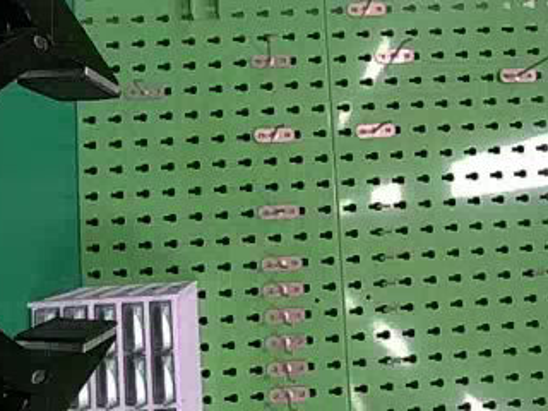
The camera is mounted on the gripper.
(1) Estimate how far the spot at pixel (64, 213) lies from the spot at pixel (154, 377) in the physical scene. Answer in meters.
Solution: 0.337 m
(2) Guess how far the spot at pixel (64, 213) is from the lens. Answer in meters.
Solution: 0.673 m
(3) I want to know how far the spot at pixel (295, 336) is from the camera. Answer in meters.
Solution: 0.710 m
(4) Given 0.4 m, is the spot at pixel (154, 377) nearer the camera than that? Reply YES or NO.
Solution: NO
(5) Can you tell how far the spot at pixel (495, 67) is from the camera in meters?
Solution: 0.736 m
